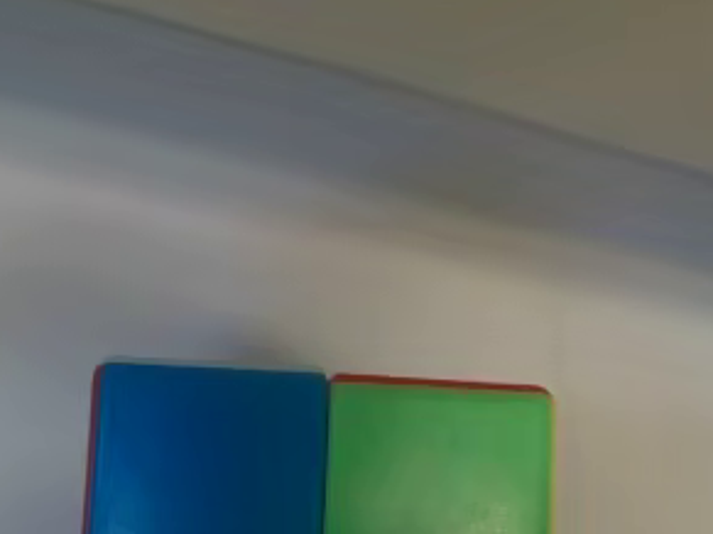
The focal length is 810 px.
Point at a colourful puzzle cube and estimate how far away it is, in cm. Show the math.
Position in the image: (439, 444)
Opposite edges: (328, 493), (549, 502)
Apparent size = √((549 − 328)² + (502 − 493)²) = 221 px
Real size ≈ 2.5 cm
Depth = focal length × real size ÷ apparent size = 810 × 2.5 ÷ 221 = 9.2 cm
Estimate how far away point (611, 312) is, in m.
0.25
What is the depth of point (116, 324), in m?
0.20
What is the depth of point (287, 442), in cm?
9.0
